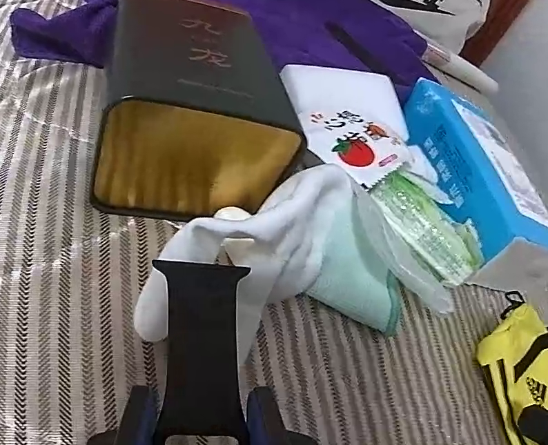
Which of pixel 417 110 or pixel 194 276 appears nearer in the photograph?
pixel 194 276

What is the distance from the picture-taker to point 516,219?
0.236 meters

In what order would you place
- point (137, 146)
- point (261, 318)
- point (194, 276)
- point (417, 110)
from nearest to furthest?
1. point (194, 276)
2. point (137, 146)
3. point (261, 318)
4. point (417, 110)

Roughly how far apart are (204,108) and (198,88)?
0.44 inches

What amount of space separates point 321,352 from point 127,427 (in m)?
0.109

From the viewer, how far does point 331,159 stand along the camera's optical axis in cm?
21.8

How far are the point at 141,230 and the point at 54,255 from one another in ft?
0.131

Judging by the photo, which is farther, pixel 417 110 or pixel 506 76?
pixel 506 76

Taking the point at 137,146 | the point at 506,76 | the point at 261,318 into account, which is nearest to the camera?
the point at 137,146

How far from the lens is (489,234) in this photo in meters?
0.245

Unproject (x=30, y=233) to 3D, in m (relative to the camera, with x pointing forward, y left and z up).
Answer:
(0.153, 0.099, -0.002)

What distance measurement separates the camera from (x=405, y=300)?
22.9 centimetres

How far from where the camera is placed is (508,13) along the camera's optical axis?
69.5cm

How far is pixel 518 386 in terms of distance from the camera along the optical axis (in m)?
0.210

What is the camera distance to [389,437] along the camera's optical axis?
171mm

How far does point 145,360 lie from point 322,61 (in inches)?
12.30

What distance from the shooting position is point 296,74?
0.249m

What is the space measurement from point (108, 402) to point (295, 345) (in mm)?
83

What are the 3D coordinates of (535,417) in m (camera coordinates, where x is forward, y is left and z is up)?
(0.183, -0.149, -0.096)

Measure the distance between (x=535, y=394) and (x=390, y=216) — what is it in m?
0.141

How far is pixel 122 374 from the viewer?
0.137 m

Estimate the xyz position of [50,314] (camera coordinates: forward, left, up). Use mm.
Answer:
(137, 81, -32)

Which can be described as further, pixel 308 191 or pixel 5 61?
pixel 5 61
